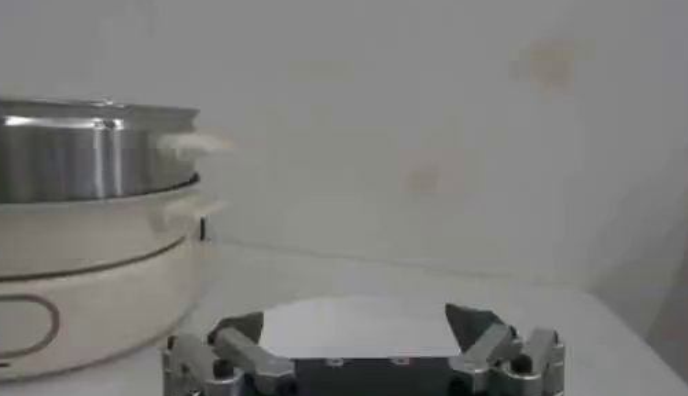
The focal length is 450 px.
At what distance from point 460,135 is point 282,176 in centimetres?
28.5

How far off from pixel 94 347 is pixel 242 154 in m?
0.414

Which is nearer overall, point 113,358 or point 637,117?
point 113,358

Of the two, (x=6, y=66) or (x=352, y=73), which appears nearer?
(x=352, y=73)

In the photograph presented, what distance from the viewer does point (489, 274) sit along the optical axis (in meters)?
0.696

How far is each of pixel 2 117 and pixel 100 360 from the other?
0.707 ft

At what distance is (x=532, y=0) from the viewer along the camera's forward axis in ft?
2.015

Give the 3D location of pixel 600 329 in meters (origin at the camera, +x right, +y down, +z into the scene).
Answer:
(0.314, 0.160, 0.546)

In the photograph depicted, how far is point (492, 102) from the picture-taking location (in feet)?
2.130

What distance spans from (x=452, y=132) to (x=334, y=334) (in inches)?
14.26

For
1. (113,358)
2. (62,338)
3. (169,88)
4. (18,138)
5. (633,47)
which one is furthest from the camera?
(169,88)

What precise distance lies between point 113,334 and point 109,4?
0.572 meters

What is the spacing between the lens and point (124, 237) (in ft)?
1.244

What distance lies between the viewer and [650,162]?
2.048 ft

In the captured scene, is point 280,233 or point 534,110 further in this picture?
point 280,233

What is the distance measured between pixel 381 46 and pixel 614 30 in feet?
1.021

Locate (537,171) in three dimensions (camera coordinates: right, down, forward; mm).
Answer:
(281, -39, 655)

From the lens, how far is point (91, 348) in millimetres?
367

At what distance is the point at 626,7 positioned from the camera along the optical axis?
0.595 m

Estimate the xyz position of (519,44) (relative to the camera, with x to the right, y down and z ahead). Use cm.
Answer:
(24.3, -21.2, 62.8)

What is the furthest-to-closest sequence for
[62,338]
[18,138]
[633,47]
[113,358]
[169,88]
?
[169,88] → [633,47] → [113,358] → [62,338] → [18,138]

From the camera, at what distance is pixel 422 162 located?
0.684m

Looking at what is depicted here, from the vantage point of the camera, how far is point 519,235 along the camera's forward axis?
678mm
